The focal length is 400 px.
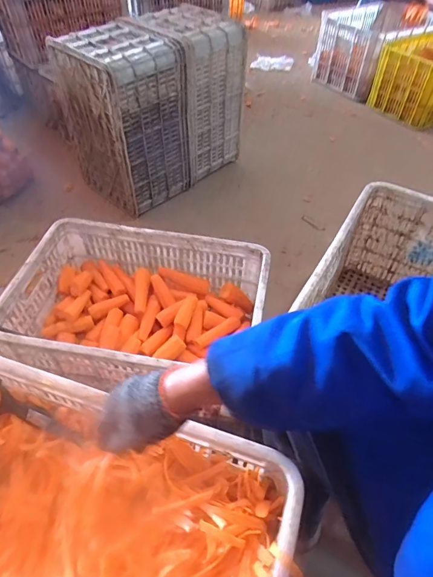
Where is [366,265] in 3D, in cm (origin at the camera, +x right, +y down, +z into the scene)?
(46.1, -7.2, 122.9)

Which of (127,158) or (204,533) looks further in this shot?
(127,158)

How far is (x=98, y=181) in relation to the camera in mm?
1518

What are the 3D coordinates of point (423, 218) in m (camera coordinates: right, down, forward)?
(0.542, -0.184, 1.045)

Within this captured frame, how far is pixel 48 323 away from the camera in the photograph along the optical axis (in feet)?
3.17

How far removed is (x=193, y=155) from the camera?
1.51 metres

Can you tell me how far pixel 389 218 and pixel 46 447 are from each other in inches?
38.35

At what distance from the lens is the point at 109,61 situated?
1146 mm

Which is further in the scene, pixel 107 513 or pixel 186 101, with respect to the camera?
pixel 186 101

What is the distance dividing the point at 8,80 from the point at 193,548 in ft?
8.21

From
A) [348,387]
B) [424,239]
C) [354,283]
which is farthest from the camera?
[354,283]

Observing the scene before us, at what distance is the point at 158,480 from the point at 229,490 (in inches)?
4.26

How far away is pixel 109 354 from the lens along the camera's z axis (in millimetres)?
722

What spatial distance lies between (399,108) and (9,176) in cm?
192.2

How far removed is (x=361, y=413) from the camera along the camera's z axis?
364 millimetres

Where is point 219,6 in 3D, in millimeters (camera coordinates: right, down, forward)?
(16, -1699, 2409)

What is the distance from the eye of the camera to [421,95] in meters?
2.04

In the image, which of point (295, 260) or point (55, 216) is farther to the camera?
point (55, 216)

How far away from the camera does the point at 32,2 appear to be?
5.598ft

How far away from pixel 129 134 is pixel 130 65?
191 millimetres

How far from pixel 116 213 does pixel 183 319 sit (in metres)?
0.90

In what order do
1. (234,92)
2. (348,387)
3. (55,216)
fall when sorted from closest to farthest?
(348,387) < (234,92) < (55,216)

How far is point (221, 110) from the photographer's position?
5.104 feet
